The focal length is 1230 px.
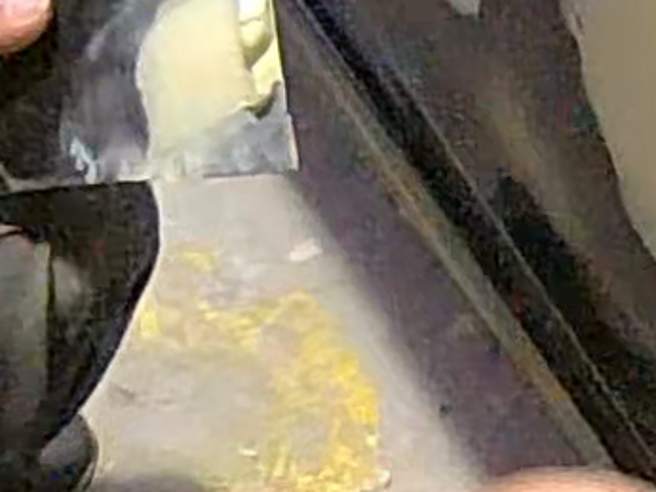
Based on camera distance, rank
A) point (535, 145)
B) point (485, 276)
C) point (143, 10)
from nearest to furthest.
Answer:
point (143, 10)
point (535, 145)
point (485, 276)

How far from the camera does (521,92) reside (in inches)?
21.55

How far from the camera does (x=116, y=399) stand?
0.920 meters

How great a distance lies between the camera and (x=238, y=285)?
0.958 metres

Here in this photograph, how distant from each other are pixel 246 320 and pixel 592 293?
42.3cm

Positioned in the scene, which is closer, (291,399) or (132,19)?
(132,19)

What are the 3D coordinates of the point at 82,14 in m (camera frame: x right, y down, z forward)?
(-0.082, -0.078, 0.425)

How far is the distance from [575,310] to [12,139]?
283 millimetres

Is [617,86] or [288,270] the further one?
[288,270]

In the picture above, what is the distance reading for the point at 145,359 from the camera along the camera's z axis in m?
0.928

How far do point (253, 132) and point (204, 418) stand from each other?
0.546 m

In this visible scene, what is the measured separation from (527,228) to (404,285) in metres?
0.377

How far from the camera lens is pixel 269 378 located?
93.7 centimetres

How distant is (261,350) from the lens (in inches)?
37.06

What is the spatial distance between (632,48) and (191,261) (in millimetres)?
574

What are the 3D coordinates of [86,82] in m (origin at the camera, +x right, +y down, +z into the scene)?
(-0.082, -0.056, 0.430)

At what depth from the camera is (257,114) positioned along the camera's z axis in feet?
1.349

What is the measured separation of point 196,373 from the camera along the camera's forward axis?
3.056ft

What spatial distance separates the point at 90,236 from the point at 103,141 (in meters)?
0.057

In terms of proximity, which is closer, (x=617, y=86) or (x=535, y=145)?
(x=617, y=86)

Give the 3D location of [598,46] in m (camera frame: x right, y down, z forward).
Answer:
(0.100, -0.074, 0.448)

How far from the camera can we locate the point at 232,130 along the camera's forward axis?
415mm

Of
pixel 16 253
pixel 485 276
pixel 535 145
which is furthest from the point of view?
pixel 485 276
